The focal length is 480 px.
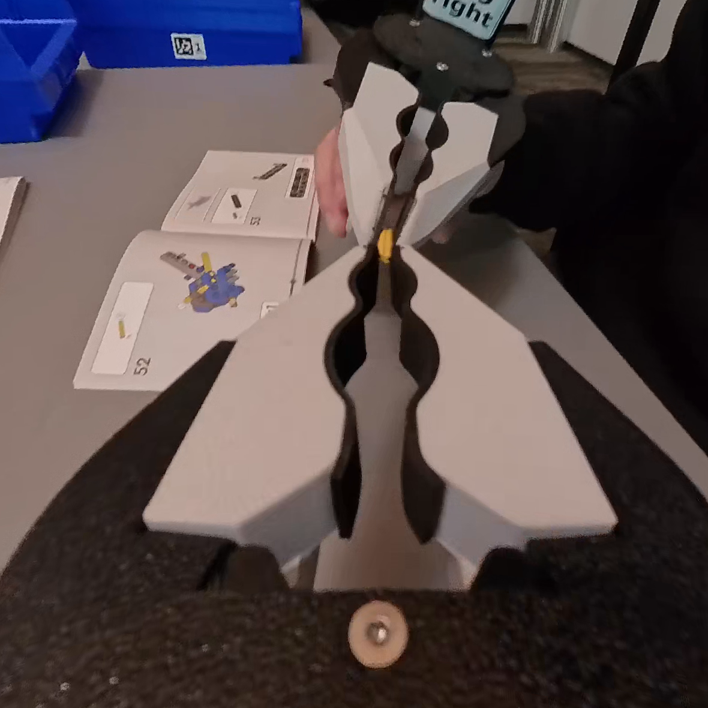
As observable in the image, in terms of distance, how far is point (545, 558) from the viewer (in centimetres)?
6.3

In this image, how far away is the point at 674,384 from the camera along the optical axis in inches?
9.95

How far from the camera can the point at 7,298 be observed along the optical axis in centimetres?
28.5

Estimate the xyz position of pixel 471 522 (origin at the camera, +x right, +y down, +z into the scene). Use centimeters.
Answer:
(1.6, 2.3, 6.9)

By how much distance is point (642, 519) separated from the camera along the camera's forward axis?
0.066m

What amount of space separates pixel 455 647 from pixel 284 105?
1.772ft

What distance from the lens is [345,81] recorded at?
0.624 ft

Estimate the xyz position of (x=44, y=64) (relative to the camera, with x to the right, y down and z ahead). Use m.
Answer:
(-0.270, -0.256, 0.411)

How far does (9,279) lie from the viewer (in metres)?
0.296

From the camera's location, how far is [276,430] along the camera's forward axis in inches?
3.17

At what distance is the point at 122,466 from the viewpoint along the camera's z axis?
0.250 feet

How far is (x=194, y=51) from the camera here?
0.622 meters

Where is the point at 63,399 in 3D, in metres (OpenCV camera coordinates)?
(-0.136, 0.019, 0.240)

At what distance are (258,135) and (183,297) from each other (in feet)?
0.809
